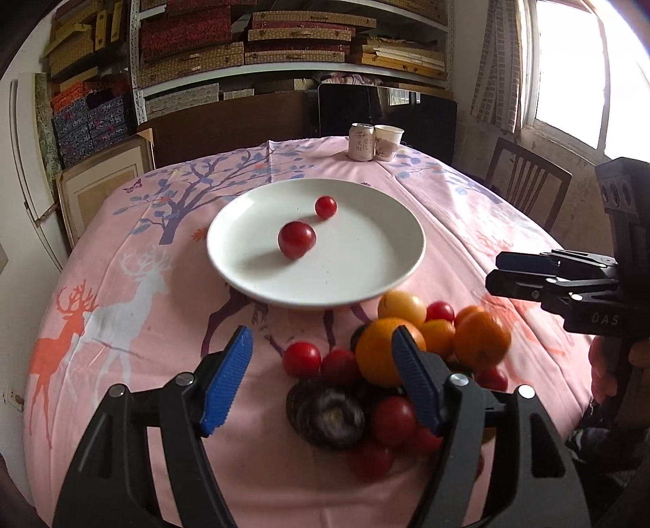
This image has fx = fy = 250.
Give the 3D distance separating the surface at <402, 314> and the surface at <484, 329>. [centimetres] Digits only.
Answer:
7.0
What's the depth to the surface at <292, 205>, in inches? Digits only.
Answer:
14.5
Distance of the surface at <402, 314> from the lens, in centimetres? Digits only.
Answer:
19.4
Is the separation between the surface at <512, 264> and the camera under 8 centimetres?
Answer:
no
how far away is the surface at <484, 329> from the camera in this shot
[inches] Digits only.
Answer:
5.5
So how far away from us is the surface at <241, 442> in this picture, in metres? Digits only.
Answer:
0.141
